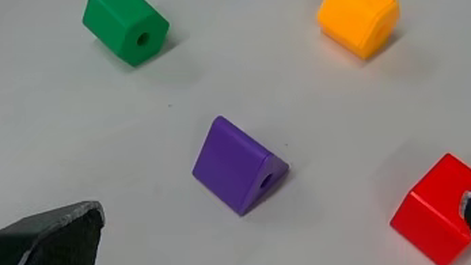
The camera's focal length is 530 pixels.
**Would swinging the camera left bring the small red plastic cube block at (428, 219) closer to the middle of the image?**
no

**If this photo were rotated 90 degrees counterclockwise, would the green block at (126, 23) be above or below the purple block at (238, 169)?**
below

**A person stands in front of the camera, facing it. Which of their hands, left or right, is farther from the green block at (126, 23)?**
left

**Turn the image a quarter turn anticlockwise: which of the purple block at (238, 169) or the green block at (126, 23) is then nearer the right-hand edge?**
the purple block

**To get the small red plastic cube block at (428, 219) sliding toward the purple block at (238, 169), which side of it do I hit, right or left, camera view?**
right

